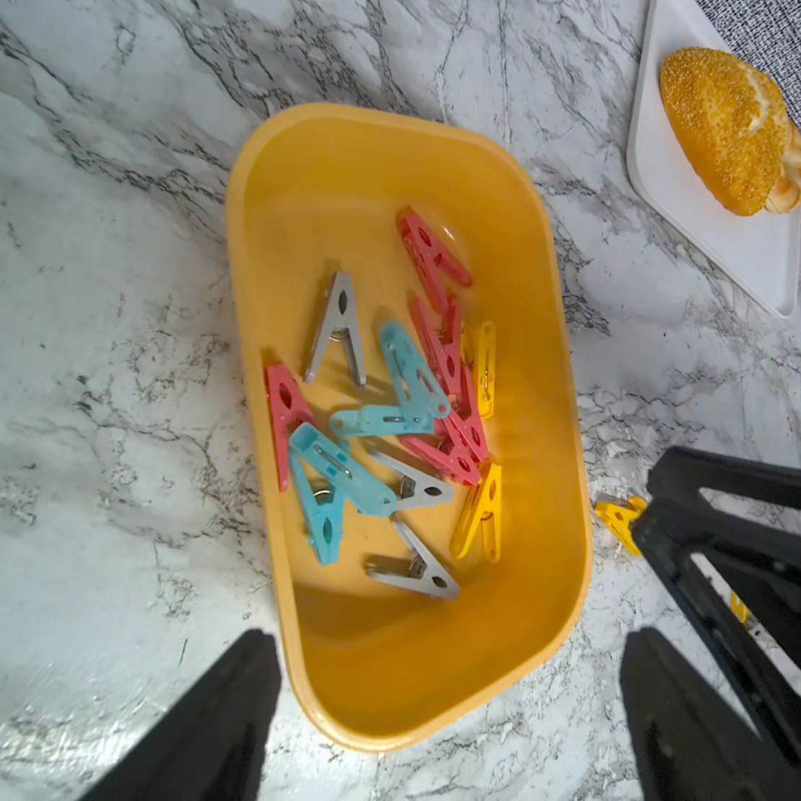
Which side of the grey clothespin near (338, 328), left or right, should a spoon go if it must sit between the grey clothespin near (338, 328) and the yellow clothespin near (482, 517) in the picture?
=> right
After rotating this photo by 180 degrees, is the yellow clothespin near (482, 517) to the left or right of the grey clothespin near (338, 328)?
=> left
